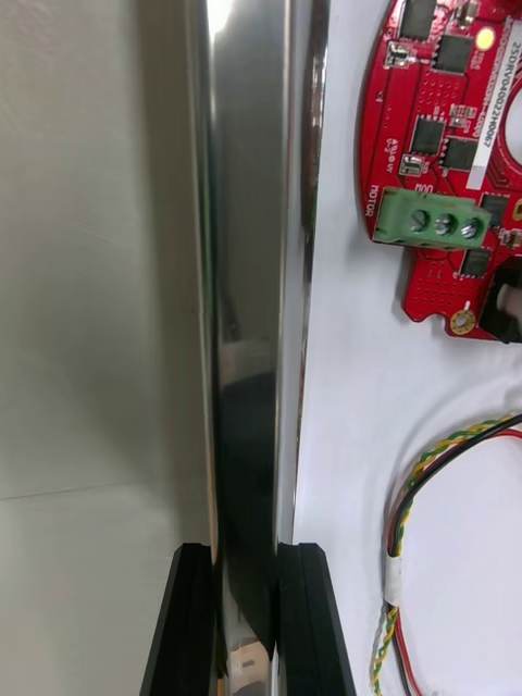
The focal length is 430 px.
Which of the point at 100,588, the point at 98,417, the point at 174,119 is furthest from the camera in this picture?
the point at 100,588

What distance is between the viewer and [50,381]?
0.090 m

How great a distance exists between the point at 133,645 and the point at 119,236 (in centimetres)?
12.2

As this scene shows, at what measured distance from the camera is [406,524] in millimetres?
136

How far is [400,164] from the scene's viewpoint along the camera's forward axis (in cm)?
9.0

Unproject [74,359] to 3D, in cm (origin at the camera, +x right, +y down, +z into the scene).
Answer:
(-3.7, 0.2, 8.9)

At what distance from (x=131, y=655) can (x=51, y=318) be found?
11.0 cm

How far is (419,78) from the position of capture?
84mm

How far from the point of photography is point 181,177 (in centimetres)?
8.0

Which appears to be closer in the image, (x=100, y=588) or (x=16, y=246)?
(x=16, y=246)

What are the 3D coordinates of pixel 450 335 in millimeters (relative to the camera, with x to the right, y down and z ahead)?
(51, -3, 109)

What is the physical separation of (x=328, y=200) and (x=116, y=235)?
4.5cm

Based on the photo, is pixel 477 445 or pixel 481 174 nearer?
pixel 481 174

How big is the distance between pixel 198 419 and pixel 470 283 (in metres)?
0.072

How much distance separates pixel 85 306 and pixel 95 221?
0.017 meters

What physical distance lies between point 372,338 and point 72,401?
0.072 m

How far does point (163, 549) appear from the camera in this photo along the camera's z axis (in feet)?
0.380

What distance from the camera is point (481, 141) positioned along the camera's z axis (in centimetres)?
8.9

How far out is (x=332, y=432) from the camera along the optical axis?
0.388ft

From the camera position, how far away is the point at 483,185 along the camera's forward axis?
3.64 inches

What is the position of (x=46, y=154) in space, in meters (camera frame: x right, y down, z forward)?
(-0.035, -0.033, 0.073)

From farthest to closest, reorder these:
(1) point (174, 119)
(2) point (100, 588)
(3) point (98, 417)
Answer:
(2) point (100, 588) > (3) point (98, 417) > (1) point (174, 119)

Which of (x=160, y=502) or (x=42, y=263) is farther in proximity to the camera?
(x=160, y=502)
